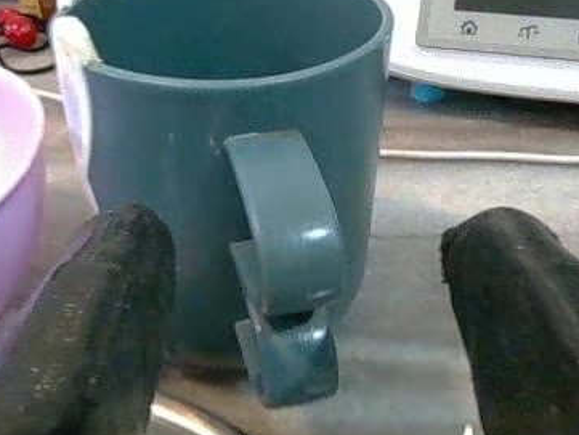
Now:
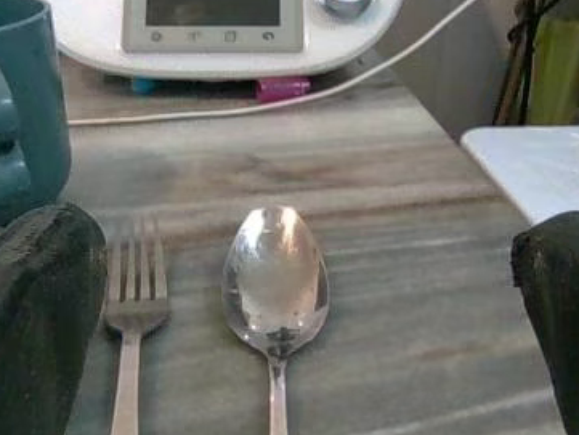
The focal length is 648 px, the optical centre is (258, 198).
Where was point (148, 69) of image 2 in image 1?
[449, 76]
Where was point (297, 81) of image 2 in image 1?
out of view
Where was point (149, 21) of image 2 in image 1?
[461, 3]
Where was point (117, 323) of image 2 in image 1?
out of view
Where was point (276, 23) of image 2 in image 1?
out of view
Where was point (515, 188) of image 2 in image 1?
out of view
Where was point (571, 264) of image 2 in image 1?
on the gripper
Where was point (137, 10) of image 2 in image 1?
out of view
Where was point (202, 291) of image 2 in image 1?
out of view
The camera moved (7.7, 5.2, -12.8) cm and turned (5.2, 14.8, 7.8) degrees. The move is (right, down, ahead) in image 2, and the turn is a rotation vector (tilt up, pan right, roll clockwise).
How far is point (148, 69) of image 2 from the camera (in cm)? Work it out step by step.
Same point in image 1: (449, 76)
Lens distortion: small
Corrected for the turn = (449, 76) rotated by (-5.2, -14.8, -7.8) degrees = (262, 127)
Parallax in x = 262 - 148 = 114 px
Pixels from centre = 262 - 258 = 4 px
Depth = (focal length · move right - pixels from centre · move ahead) / parallax = (648 · 7.7 - 4 · (-12.8)) / 114 = (4989.6 - (-51.2)) / 114 = 5040.8 / 114 = 44.2 cm
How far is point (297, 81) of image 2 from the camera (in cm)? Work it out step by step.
Same point in image 1: out of view, so can't triangulate
Depth by eye ≈ 43.9 cm
